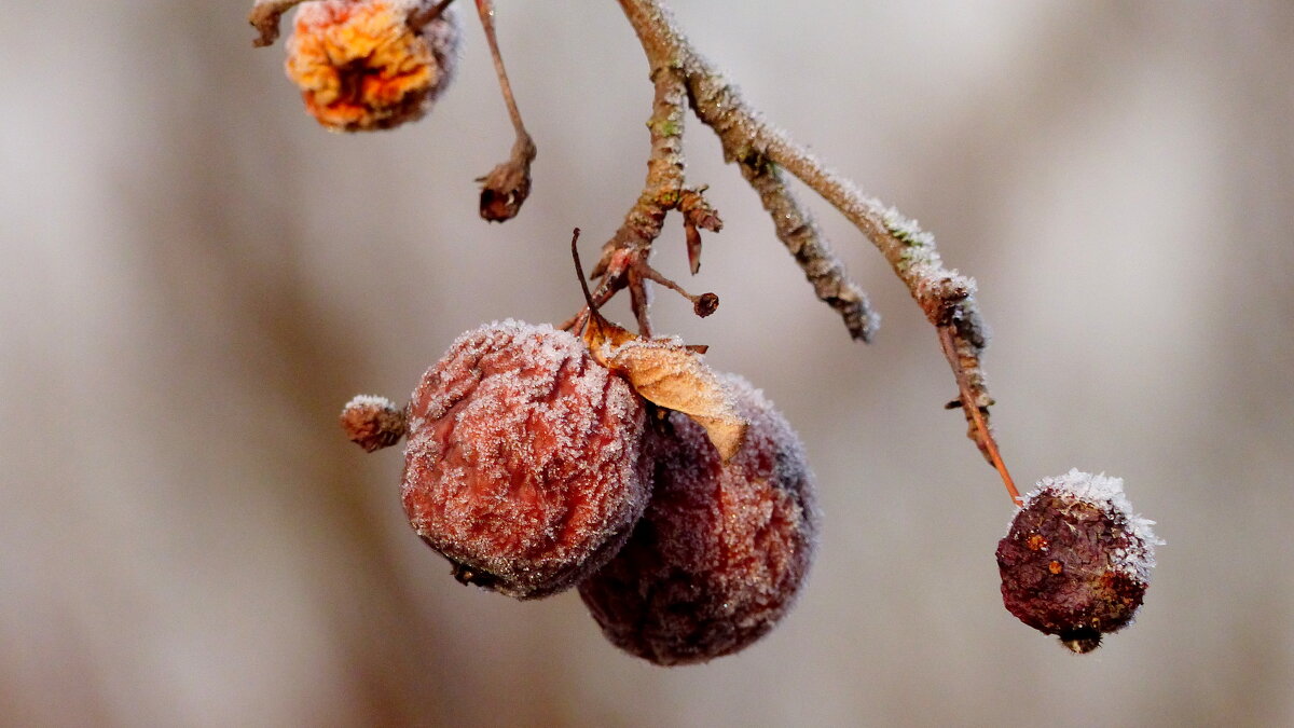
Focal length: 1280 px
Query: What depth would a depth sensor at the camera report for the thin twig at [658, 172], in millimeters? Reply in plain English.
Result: 111 millimetres or so.
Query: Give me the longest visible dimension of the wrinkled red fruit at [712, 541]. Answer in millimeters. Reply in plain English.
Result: Roughly 26 millimetres.
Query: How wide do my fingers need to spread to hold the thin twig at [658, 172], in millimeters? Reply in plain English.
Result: It measures about 3 millimetres.
